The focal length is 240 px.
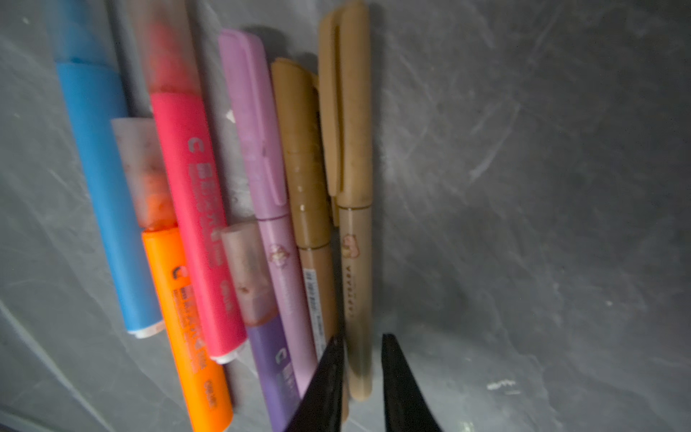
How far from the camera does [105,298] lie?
0.12 m

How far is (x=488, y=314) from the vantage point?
98 mm

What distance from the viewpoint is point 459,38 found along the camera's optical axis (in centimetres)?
7.8

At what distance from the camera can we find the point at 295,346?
3.84 inches

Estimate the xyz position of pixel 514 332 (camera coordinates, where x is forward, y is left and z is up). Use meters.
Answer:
(0.099, -0.063, -0.048)

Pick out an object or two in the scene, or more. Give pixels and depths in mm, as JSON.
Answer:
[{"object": "outermost tan pen", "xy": [355, 269], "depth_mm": 87}, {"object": "tan cap", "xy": [346, 112], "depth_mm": 74}]

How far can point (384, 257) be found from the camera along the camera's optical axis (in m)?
0.10

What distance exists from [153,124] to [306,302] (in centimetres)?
8.1

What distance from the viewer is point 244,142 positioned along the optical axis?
80 mm

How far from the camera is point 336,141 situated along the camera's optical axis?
2.98 inches

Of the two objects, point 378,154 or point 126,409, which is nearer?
point 378,154

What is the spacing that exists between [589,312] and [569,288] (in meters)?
0.01

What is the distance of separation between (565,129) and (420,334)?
0.09m

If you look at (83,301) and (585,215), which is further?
(83,301)

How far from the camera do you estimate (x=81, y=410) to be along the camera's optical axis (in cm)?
13.2

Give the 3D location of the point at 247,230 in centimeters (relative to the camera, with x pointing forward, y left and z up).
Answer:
(8.8, 4.1, -0.8)

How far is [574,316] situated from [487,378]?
4.2 centimetres
